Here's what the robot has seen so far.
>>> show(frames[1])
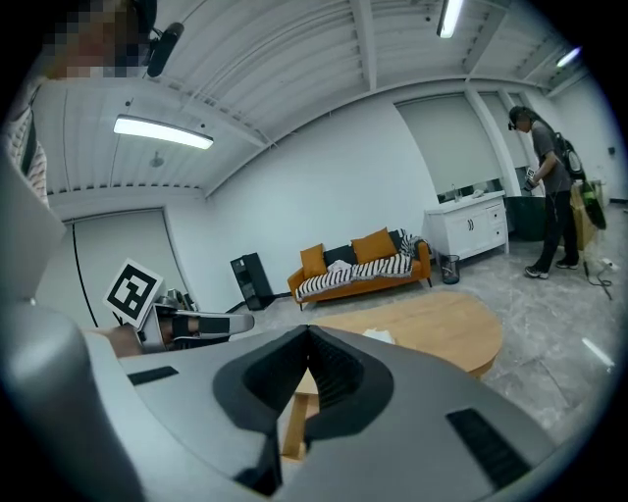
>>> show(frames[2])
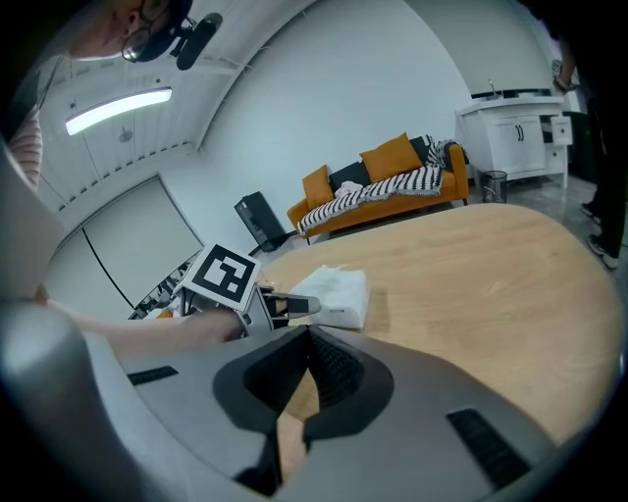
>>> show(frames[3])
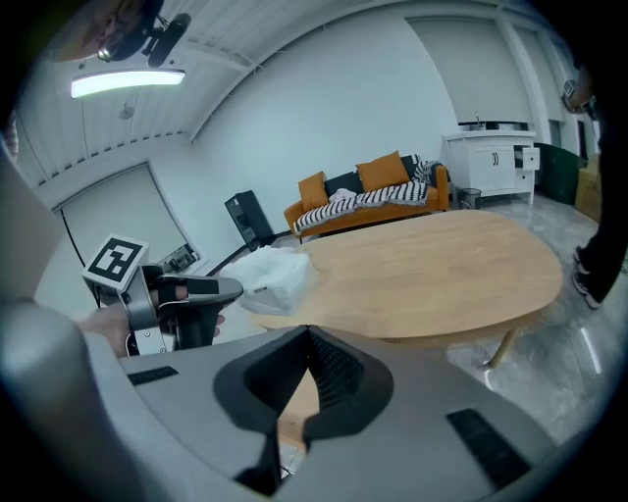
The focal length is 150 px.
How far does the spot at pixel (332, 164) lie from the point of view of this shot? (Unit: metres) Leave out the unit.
1.79
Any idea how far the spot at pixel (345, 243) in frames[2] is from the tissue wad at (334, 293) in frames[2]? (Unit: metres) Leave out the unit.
0.27
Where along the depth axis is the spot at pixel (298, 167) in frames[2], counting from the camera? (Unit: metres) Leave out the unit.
1.91
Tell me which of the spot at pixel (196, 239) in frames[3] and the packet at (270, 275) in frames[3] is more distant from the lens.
spot at pixel (196, 239) in frames[3]
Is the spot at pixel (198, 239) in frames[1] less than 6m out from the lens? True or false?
True
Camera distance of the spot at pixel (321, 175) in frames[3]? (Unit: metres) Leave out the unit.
1.87
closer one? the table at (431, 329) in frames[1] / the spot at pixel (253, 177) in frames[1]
table at (431, 329) in frames[1]
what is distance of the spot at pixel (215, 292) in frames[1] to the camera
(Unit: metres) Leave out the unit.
2.71
